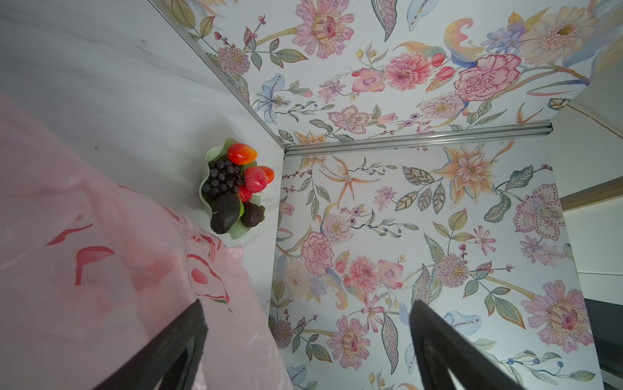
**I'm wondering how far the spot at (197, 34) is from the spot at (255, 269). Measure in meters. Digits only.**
0.628

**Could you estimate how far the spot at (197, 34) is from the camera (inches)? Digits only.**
20.4

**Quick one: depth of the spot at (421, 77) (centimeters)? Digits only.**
60.7

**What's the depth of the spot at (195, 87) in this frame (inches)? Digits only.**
19.7

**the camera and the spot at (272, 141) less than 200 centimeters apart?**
yes

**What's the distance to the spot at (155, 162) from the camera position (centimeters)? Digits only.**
40.7

